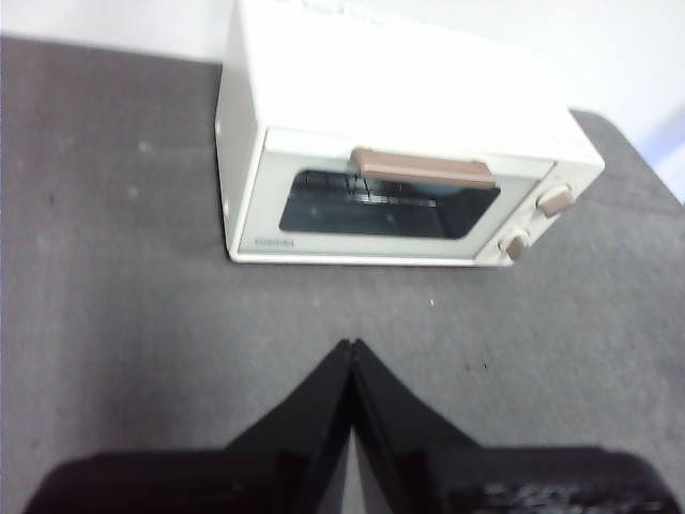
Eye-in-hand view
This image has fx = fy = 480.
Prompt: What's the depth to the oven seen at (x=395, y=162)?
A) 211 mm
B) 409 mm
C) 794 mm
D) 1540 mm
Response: B) 409 mm

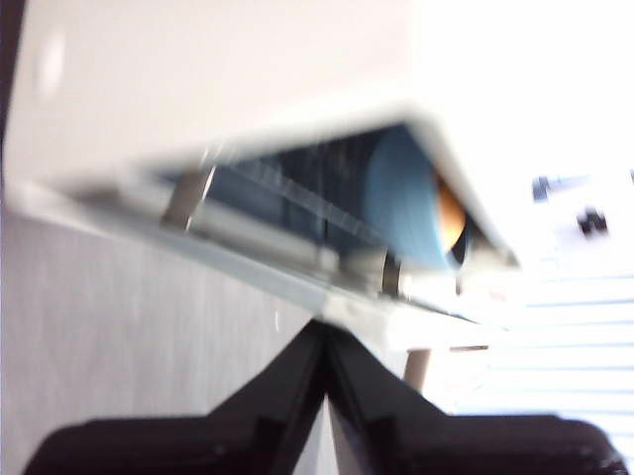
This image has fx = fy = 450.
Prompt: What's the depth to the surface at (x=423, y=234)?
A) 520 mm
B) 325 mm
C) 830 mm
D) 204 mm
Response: D) 204 mm

